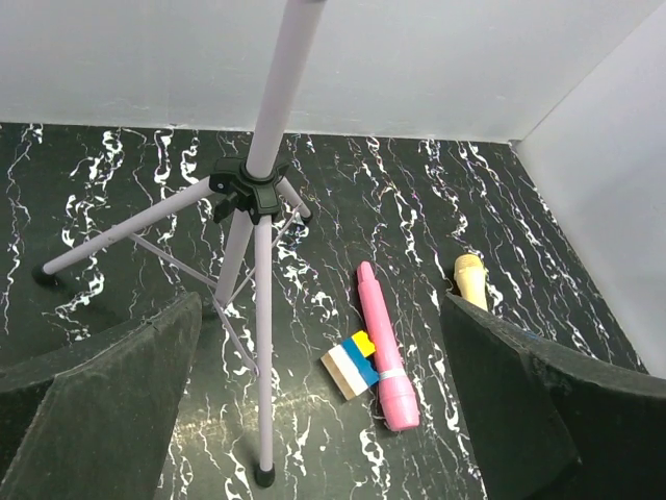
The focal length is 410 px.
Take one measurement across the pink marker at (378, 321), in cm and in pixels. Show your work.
Real size ~ 23.4 cm
Endpoints: (363, 262), (405, 429)
Size in the image = sqrt((405 - 363)**2 + (429 - 262)**2) = 172 px
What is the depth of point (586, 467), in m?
0.069
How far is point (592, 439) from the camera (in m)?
0.066
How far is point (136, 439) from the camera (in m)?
0.101
